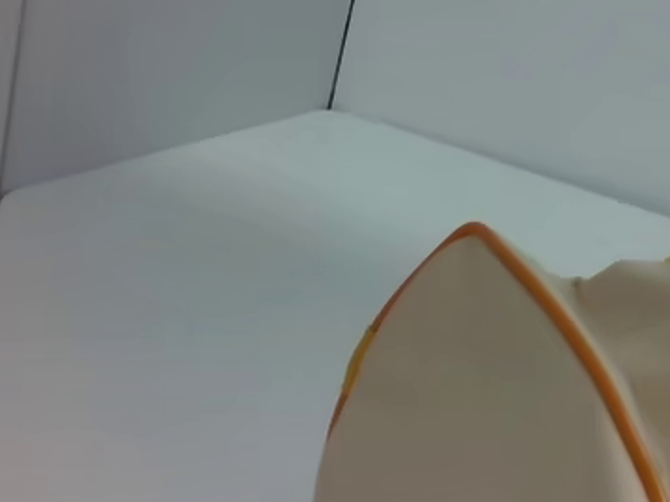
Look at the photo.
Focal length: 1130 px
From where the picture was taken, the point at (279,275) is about 24.0 inches away.
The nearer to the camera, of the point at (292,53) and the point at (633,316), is the point at (633,316).
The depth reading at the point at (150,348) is 19.8 inches.
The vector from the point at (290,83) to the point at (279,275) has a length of 12.9 inches.
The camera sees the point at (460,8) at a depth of 36.1 inches.
